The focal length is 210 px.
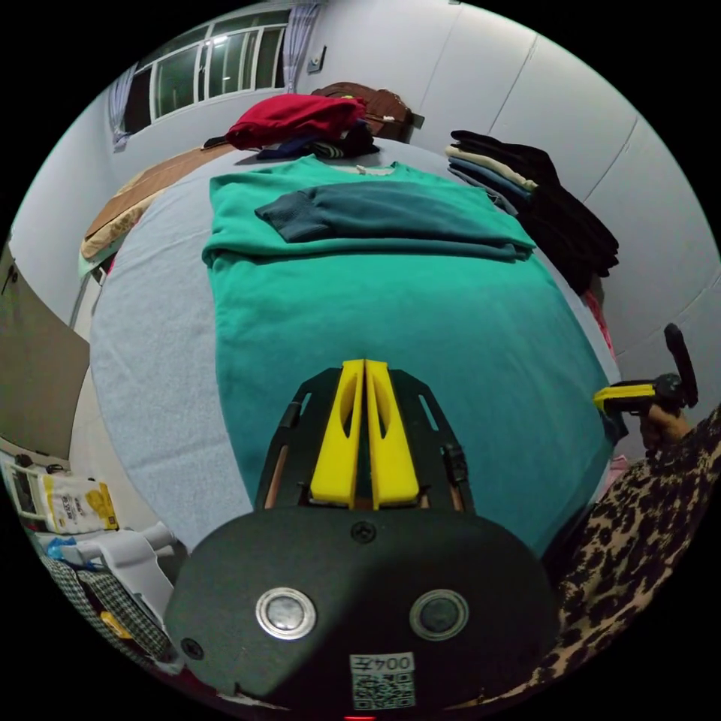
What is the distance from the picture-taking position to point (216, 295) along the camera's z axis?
192 millimetres

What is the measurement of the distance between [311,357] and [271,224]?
0.696 ft

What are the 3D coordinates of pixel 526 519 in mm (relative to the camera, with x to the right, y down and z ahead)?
(194, 180, 167)

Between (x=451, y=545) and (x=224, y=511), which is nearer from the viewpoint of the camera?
(x=451, y=545)

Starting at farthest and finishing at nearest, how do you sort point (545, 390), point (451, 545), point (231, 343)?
1. point (545, 390)
2. point (231, 343)
3. point (451, 545)

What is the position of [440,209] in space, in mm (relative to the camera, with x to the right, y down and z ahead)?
(146, -300, 320)

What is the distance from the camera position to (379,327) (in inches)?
8.64

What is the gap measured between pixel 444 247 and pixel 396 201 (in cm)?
12.9

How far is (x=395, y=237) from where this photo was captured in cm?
27.1

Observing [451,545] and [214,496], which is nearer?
[451,545]

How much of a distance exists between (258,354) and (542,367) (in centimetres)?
37.5

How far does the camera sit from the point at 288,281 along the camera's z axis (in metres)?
0.218

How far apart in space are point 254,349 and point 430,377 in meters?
0.174

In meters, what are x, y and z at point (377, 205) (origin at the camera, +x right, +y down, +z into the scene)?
(0.021, -0.245, 0.264)

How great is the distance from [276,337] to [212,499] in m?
0.160

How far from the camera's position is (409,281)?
255mm

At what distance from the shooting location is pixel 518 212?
470 millimetres

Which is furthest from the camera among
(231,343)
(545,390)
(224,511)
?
(545,390)

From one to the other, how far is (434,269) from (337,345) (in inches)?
7.40

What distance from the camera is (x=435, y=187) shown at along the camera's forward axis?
0.398 metres

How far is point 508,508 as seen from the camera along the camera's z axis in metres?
0.171

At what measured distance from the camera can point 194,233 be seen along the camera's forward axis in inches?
9.26
